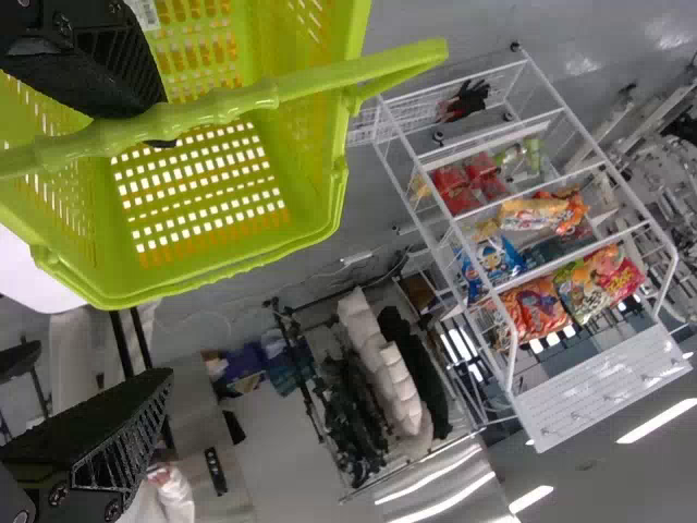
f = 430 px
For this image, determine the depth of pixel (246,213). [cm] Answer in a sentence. From the lens, pixel (246,213) is about 47.5 centimeters away.
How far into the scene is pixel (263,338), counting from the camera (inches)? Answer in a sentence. Looking through the camera, pixel (263,338) is about 158.9 inches away.
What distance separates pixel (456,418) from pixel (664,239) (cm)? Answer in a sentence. The distance separating pixel (456,418) and pixel (664,239) is roughly 246.7 centimeters.
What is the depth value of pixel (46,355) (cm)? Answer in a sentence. Pixel (46,355) sits 243.6 centimeters from the camera.
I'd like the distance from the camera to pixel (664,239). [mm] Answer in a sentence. The distance between the lens and pixel (664,239) is 1500 millimeters.
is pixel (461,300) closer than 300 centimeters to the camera Yes.
